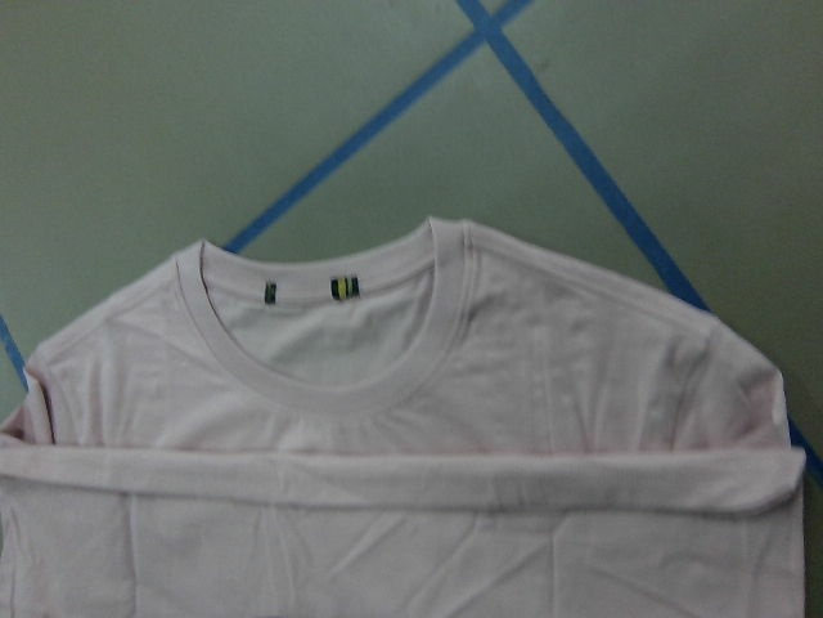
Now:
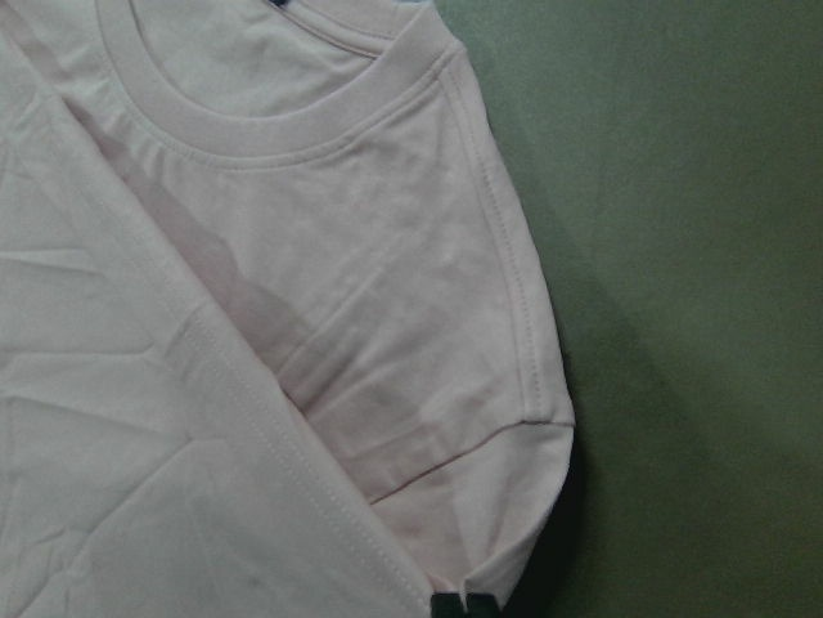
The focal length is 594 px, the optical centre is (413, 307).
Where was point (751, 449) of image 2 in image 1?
out of view
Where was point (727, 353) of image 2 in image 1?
out of view
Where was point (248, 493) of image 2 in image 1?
out of view
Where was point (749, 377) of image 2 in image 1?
out of view
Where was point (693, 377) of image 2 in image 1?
out of view
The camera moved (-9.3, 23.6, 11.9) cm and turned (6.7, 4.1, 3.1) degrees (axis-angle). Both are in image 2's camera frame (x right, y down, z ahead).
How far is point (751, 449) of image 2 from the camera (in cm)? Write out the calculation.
Same point in image 1: out of view, so can't triangulate
Estimated depth ≈ 17.7 cm
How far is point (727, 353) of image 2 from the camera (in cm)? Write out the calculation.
Same point in image 1: out of view, so can't triangulate
Estimated depth ≈ 18.2 cm
